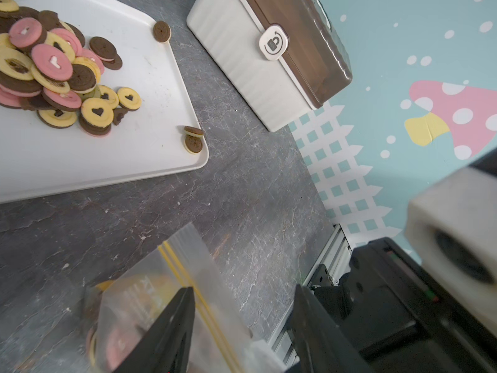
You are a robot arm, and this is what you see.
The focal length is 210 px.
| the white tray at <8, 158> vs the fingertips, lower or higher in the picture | higher |
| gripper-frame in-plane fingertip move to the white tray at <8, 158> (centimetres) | left: 20.8, up: 2.1 |
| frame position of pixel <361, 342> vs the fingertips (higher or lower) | lower |
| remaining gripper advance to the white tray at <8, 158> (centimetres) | 11.1 |
